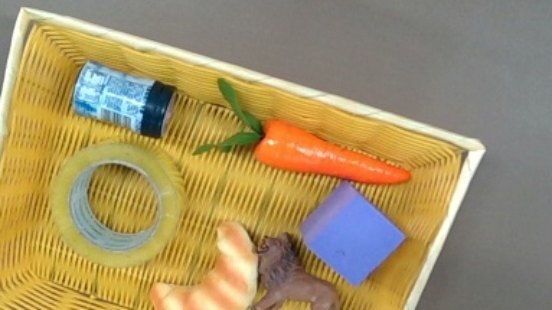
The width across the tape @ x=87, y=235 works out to 11 centimetres.
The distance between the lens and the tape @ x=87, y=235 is 50 centimetres.
